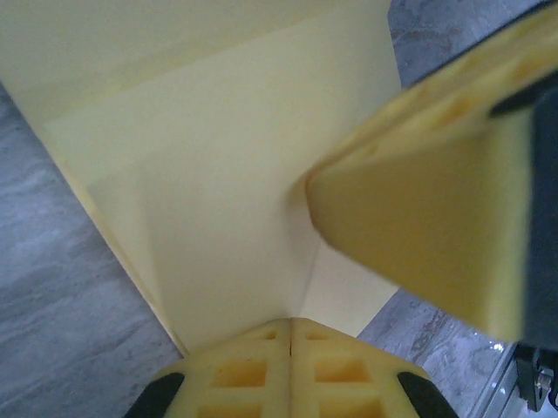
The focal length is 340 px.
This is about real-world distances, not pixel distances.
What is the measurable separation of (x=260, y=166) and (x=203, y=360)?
0.045 meters

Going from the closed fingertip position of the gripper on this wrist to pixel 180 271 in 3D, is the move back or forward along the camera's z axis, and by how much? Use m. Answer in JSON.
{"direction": "back", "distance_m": 0.019}

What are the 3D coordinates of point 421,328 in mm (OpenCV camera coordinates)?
(58, 50, 143)

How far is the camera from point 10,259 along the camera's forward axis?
0.180 ft

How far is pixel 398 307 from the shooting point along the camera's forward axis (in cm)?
12.9

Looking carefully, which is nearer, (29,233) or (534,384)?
(29,233)

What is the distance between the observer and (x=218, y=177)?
0.251 ft

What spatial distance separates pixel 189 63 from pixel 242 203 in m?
0.032

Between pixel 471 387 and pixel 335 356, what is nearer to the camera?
pixel 335 356

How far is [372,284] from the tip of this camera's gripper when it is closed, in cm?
3.9

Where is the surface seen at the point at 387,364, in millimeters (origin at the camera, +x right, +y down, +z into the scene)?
(20, 30, 66)

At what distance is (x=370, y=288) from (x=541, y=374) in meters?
0.216

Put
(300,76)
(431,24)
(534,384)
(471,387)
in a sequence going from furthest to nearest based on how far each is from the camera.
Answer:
(534,384)
(471,387)
(431,24)
(300,76)

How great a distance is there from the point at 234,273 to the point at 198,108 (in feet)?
0.126

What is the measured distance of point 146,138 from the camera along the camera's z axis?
66 millimetres

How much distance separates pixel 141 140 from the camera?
65mm

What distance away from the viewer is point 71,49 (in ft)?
0.184

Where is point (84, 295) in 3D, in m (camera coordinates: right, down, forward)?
(-0.037, 0.016, 0.062)

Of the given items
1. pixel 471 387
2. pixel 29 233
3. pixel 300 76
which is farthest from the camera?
pixel 471 387

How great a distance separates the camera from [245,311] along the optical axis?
85mm

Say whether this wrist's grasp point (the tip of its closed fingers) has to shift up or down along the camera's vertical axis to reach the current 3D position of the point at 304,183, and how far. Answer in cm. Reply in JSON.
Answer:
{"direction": "up", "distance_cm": 4.2}

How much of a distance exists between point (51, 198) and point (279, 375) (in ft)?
0.166

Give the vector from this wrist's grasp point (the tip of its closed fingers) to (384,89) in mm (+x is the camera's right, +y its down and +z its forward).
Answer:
(31, -73, 14)

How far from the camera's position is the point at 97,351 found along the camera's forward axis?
6.5 cm

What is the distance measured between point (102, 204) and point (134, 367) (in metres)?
0.035

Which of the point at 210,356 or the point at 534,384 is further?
the point at 534,384

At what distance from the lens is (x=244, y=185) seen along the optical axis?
0.081m
